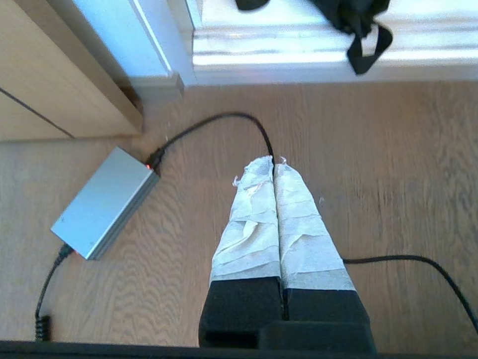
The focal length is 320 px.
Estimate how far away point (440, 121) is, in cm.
70.9
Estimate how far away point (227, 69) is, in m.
0.722
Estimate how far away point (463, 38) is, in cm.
67.1
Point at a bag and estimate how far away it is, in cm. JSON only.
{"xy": [356, 24], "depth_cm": 65.3}
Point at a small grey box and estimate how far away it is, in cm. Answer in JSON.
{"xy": [89, 225], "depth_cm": 65.5}
